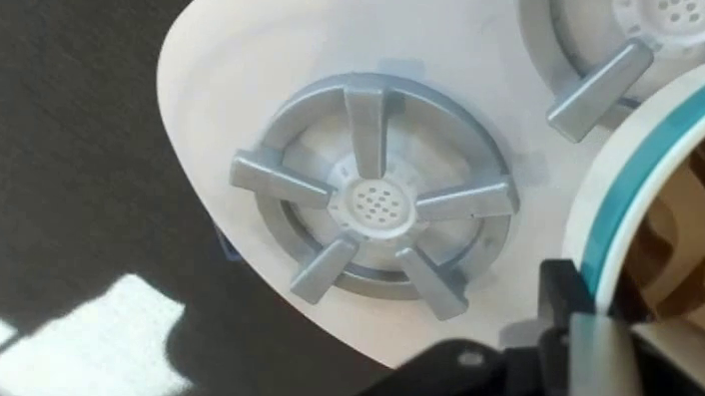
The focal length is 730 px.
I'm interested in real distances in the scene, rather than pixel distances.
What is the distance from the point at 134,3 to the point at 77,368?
1154mm

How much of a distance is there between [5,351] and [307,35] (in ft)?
6.763

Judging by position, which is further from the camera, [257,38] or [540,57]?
[257,38]

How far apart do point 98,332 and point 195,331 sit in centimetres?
27.2

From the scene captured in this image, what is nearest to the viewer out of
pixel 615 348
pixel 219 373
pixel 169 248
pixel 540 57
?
pixel 615 348

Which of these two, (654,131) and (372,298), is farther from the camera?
(372,298)

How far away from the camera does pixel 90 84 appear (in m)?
1.489

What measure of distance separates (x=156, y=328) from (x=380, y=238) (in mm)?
1648

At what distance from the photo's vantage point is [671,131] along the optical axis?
0.138m

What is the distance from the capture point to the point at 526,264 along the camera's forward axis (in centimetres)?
37.5

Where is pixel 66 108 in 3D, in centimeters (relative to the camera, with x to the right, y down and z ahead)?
(-55.4, -17.6, 153.9)

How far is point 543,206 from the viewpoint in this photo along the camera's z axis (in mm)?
350

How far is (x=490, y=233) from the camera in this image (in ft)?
1.179

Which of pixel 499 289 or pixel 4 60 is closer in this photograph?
pixel 499 289

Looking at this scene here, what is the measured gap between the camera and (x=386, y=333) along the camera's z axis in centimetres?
42.8

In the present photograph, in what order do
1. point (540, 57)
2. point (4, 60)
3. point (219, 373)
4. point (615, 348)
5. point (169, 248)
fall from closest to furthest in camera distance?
point (615, 348) < point (540, 57) < point (4, 60) < point (169, 248) < point (219, 373)

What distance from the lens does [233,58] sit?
34.9 cm

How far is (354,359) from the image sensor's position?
1814 mm

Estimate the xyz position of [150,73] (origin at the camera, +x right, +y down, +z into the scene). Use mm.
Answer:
(-370, -233, 1437)

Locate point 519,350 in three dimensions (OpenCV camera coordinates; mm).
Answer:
(29, 27, 125)

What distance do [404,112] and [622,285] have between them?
0.193 metres

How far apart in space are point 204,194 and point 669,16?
9.75 inches

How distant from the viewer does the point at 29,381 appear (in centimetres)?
218.6
